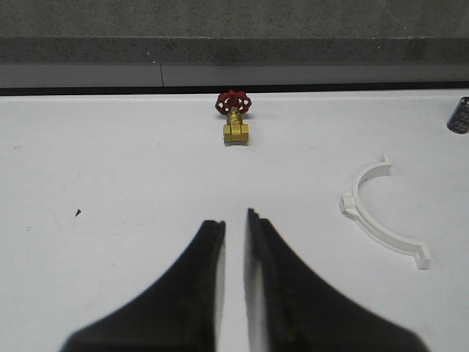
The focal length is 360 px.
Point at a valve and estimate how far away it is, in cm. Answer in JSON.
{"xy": [233, 103], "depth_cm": 51.2}
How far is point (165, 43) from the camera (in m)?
0.510
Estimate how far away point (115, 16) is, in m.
0.540
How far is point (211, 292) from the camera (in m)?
0.080
